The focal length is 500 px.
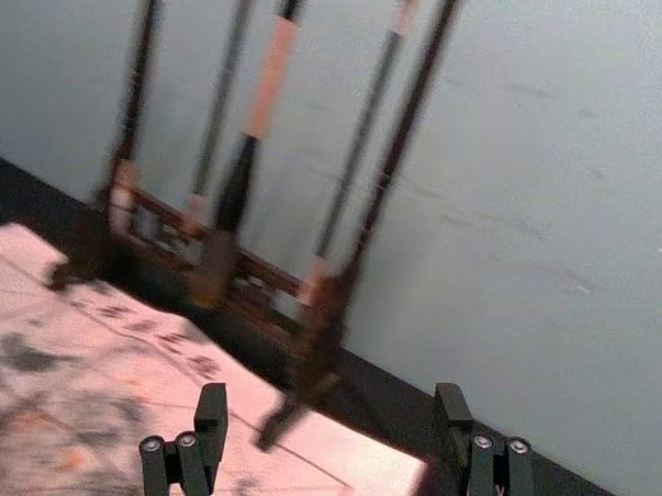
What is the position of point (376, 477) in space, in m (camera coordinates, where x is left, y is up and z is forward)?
(-0.032, -0.163, 0.359)

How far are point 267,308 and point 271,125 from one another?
0.206 meters

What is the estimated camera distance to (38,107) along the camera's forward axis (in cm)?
64.4

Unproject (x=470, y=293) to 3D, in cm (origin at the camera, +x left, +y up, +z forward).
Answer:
(-12.4, -4.0, 45.4)

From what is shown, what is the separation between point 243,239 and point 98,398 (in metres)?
0.243

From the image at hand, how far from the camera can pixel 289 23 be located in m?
0.328

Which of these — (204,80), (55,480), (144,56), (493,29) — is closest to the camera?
(55,480)

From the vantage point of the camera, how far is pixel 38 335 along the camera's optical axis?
38.8 cm

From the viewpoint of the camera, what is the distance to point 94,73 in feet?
1.945

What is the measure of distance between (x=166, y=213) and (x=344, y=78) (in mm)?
205

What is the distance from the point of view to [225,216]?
0.370 meters

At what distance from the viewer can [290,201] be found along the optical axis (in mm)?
514

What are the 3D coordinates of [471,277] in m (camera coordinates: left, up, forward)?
(-0.124, -0.026, 0.451)

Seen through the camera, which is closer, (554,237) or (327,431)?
(327,431)

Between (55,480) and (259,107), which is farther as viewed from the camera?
(259,107)

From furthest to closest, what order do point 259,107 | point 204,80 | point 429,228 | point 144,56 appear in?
point 204,80 > point 429,228 > point 144,56 > point 259,107

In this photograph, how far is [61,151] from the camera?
63.9cm

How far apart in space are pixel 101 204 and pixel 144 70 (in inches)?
5.28

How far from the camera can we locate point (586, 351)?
0.423m

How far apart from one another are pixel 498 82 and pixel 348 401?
0.968ft

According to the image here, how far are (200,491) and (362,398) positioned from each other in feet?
1.097

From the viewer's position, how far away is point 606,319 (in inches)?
16.28

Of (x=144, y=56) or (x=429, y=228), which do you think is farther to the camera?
(x=429, y=228)
